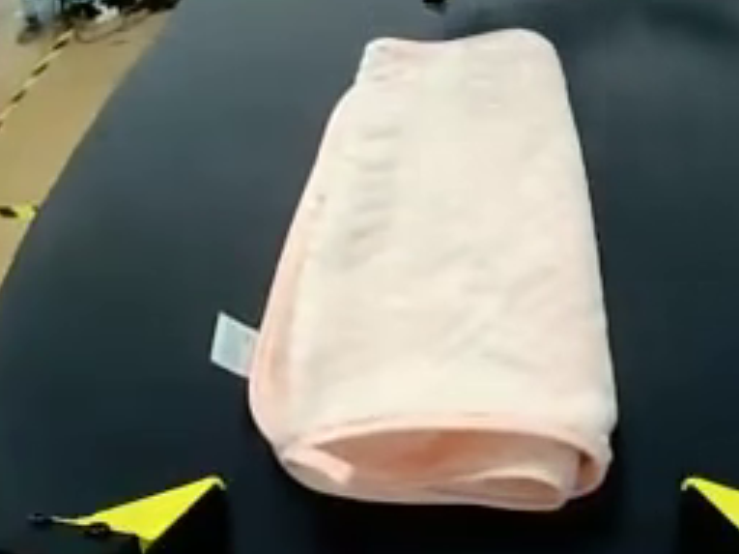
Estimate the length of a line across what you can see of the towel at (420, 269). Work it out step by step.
True size ≈ 18.7 cm
Edges: (276, 269), (598, 269)
Size in pixels = 598 - 276 = 322 px
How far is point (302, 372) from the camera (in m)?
0.291
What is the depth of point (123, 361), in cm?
35.0
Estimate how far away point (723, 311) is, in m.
0.360
